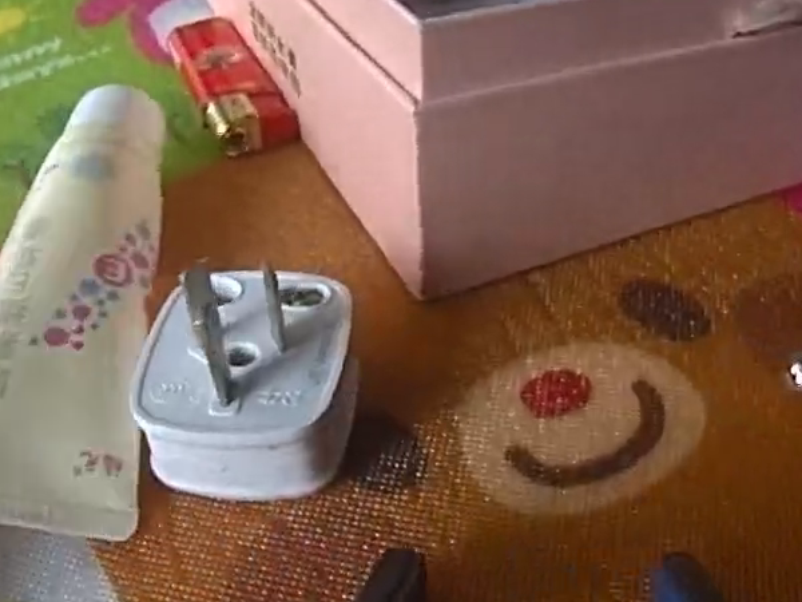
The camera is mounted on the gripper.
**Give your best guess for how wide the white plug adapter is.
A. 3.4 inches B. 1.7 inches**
B.

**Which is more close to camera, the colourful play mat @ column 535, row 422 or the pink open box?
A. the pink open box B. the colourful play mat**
B.

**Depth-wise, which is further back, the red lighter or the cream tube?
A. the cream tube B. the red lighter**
B.

